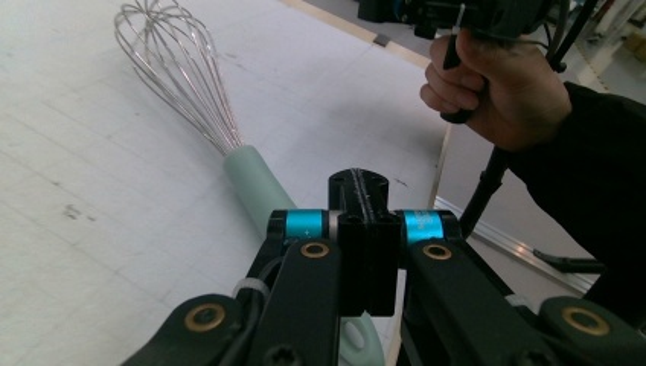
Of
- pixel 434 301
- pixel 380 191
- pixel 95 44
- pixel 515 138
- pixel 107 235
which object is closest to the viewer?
pixel 434 301

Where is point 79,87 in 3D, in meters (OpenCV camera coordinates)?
(-0.165, -0.064, 0.223)

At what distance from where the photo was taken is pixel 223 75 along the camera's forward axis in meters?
0.288

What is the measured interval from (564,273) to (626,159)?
1.237m

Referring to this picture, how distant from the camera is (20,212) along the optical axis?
5.97 inches

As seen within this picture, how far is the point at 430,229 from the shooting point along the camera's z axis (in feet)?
0.278

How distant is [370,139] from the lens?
286 millimetres

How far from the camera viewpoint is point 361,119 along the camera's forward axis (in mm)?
305

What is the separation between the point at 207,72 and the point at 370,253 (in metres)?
0.255

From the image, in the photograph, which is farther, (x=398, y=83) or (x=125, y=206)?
(x=398, y=83)

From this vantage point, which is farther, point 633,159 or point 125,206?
point 633,159

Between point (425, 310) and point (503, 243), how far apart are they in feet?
4.546

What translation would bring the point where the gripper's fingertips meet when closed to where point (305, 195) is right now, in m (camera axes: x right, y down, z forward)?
(-0.021, 0.002, 0.101)

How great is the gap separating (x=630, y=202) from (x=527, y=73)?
0.130 m

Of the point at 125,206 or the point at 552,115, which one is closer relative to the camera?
the point at 125,206

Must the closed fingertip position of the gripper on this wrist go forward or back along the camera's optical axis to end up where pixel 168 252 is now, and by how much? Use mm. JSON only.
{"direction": "forward", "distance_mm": 47}

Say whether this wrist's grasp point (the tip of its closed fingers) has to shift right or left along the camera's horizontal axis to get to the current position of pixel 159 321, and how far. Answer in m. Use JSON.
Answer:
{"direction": "left", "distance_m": 0.078}

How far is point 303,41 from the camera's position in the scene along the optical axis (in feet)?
1.304

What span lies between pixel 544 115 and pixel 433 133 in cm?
9.4

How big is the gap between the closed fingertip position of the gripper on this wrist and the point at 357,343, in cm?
6.6

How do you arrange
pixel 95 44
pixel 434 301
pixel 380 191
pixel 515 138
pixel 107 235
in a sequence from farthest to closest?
pixel 515 138 > pixel 95 44 > pixel 107 235 > pixel 380 191 > pixel 434 301

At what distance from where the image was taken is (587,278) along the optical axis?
1.229 meters

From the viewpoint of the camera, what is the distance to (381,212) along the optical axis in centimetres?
8.5

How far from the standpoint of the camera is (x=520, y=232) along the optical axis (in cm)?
129.2

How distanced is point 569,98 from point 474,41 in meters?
0.110

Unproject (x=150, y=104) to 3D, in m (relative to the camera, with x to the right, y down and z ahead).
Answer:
(-0.121, -0.055, 0.232)

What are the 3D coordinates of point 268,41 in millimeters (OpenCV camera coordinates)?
(-59, -156, 367)
